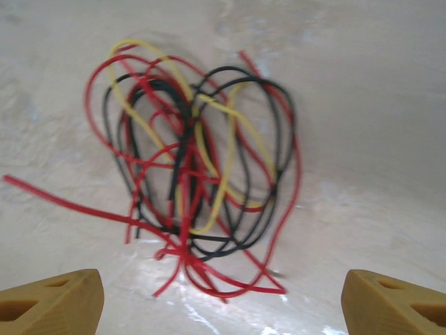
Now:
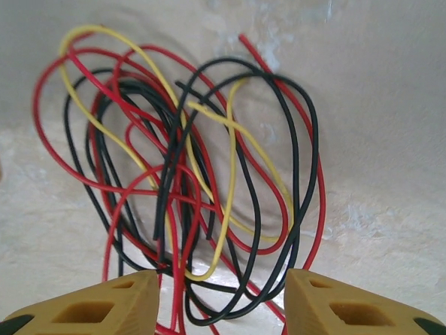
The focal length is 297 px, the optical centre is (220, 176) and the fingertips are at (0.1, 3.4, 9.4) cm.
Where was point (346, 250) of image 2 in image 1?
[319, 217]
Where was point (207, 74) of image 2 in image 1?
[214, 79]
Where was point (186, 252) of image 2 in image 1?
[191, 214]
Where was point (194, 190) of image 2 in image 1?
[200, 167]
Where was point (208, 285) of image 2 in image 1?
[206, 237]
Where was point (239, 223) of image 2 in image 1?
[235, 193]
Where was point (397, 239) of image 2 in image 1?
[359, 208]
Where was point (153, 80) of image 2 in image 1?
[173, 81]
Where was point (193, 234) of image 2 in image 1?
[197, 201]
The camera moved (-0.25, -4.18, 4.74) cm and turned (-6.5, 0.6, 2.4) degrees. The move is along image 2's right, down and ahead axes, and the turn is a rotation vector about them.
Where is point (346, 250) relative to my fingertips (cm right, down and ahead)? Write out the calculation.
In image 1: (319, 217)
Lens distortion: small
Corrected for the turn = (319, 217) rotated by (6.5, -0.6, -2.4) degrees = (316, 179)
Shift in y = 179 − 250 = -71 px
Pixels from centre = 179 − 176 = 3 px
Depth = (focal length × move down − pixels from centre × move ahead) / shift = (297 × (-4.18) − 3 × 4.74) / (-71) = (-1241.46 − 14.22) / (-71) = -1255.68 / (-71) = 17.7 cm
Right of the camera = (x − centre x) × depth / focal length = (346 − 220) × 17.7 / 297 = 7.5 cm
Down from the camera = (y − centre y) × depth / focal length = (250 − 176) × 17.7 / 297 = 4.4 cm
From the fingertips = (right, down, depth) − fingertips = (7.5, 4.4, 17.7) − (0.1, 3.4, 9.4) = (7.4, 1.0, 8.3) cm
Would closing now pinch that exact spot? no
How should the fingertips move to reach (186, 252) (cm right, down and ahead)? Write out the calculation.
In image 1: (191, 214)
Lens distortion: small
Corrected for the turn = (191, 214) rotated by (6.5, -0.6, -2.4) degrees = (189, 181)
Shift in y = 181 − 252 = -71 px
Pixels from centre = 181 − 176 = 5 px
Depth = (focal length × move down − pixels from centre × move ahead) / shift = (297 × (-4.18) − 5 × 4.74) / (-71) = (-1241.46 − 23.7) / (-71) = -1265.16 / (-71) = 17.8 cm
Right of the camera = (x − centre x) × depth / focal length = (186 − 220) × 17.8 / 297 = -2.0 cm
Down from the camera = (y − centre y) × depth / focal length = (252 − 176) × 17.8 / 297 = 4.6 cm
From the fingertips = (right, down, depth) − fingertips = (-2.0, 4.6, 17.8) − (0.1, 3.4, 9.4) = (-2.1, 1.2, 8.4) cm
Would closing now pinch that exact spot? no
